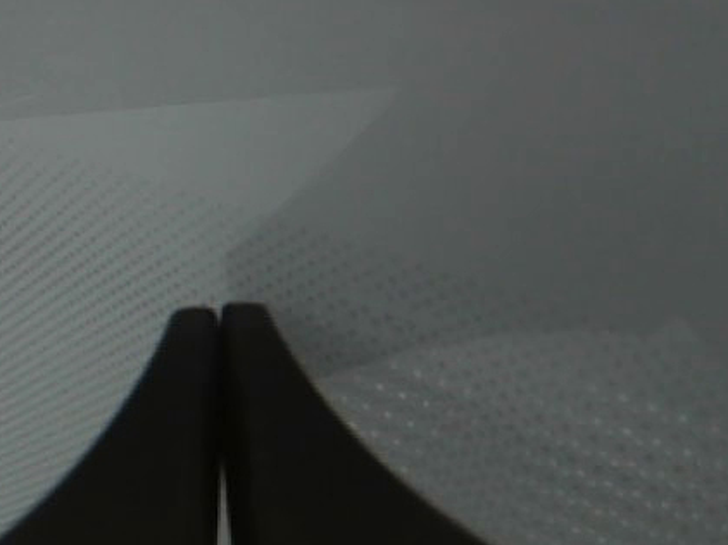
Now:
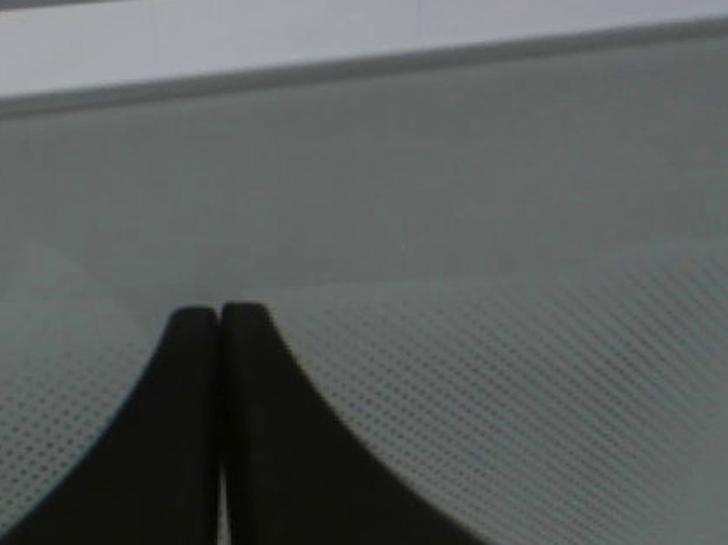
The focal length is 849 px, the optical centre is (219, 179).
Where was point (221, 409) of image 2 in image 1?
on the gripper
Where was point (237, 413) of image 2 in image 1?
on the gripper
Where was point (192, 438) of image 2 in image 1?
on the gripper
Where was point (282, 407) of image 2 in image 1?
on the gripper
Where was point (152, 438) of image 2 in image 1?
on the gripper
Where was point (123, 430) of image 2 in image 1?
on the gripper
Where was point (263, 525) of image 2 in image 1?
on the gripper
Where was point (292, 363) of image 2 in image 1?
on the gripper
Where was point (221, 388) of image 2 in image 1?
on the gripper
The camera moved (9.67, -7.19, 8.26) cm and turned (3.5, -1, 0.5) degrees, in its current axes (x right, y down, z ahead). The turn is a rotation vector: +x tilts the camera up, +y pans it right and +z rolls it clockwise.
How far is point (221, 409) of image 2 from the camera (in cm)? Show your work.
Same point in image 1: it moves with the camera, so can't triangulate
Depth by eye ≈ 10.2 cm
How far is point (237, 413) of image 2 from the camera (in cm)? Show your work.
Same point in image 1: it moves with the camera, so can't triangulate
Depth by eye ≈ 9.2 cm
